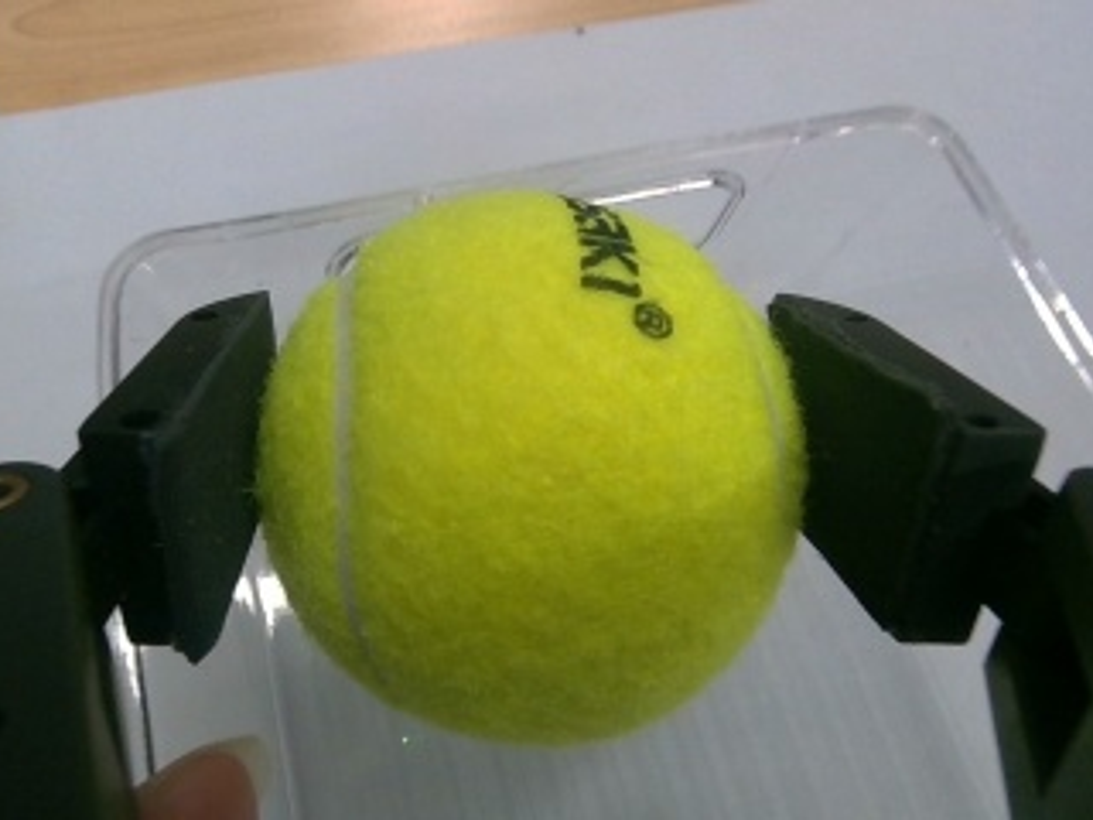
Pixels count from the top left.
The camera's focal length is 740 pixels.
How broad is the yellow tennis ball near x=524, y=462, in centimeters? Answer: about 6.7 centimeters
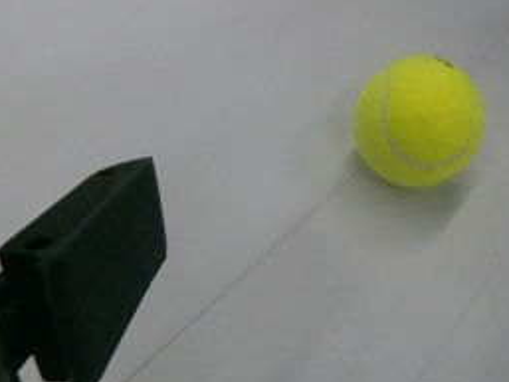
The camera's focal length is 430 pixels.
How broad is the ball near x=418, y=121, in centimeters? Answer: about 6.4 centimeters
